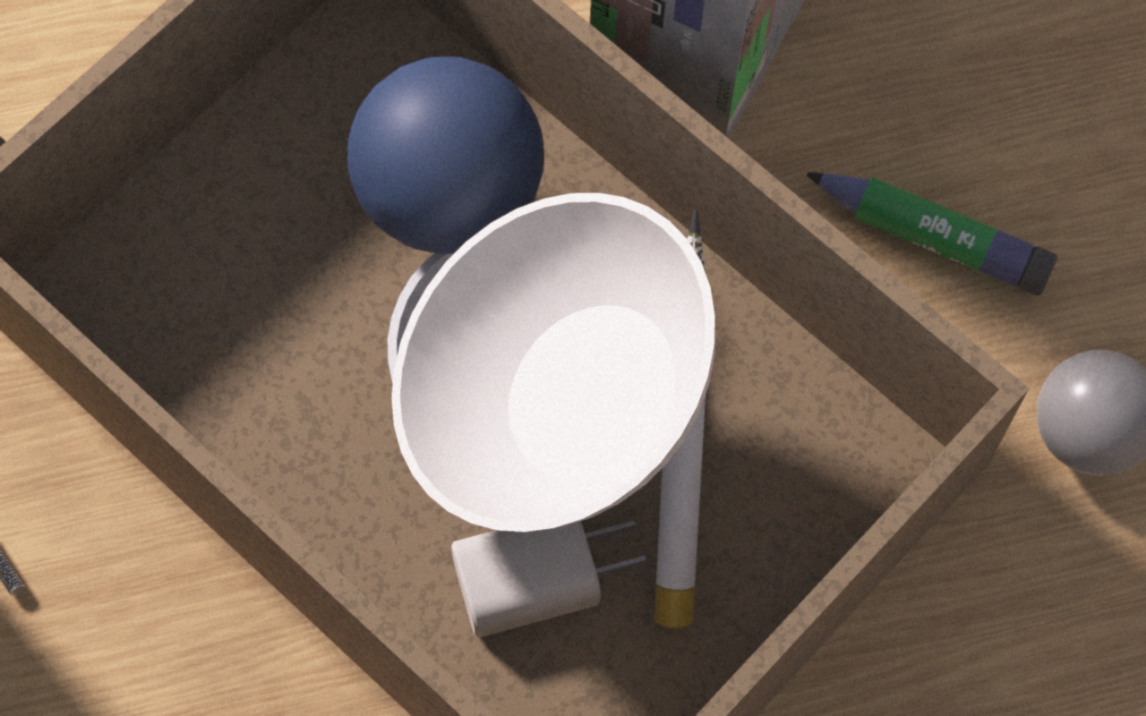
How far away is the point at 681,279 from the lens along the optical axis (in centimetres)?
80.5

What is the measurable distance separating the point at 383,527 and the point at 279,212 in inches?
4.88

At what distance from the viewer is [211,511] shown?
0.832 meters

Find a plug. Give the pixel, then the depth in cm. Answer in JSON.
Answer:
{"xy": [531, 575], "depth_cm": 83.1}

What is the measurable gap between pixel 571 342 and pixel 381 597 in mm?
108

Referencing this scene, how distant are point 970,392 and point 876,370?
5.2cm

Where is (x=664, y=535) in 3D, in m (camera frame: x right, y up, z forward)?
(0.030, -0.059, 0.833)

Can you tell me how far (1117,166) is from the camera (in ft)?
3.007

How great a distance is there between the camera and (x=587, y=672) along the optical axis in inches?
33.16

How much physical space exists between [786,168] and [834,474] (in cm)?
11.8

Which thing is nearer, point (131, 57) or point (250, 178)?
point (131, 57)

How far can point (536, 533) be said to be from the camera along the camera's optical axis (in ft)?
2.743

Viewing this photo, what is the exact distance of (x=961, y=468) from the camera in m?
0.809

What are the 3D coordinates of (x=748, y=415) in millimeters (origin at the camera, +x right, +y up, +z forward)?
(61, -20, 876)

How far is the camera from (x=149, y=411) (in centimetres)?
79.7

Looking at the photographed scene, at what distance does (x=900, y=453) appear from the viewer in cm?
87.2

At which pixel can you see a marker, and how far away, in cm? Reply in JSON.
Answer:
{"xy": [942, 230], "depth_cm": 88.9}

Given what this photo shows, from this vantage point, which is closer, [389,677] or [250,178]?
[389,677]
